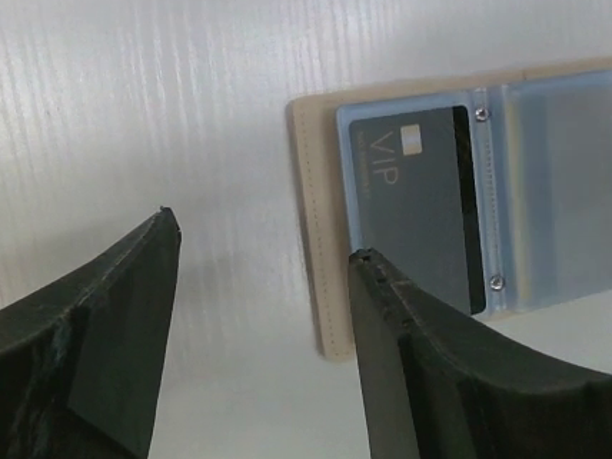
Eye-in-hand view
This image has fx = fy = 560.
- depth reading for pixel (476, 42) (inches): 8.9
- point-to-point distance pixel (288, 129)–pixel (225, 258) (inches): 2.1
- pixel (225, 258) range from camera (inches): 8.2
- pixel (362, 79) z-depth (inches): 8.4
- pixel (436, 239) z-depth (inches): 8.9
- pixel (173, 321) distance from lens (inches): 8.1
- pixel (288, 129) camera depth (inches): 8.2
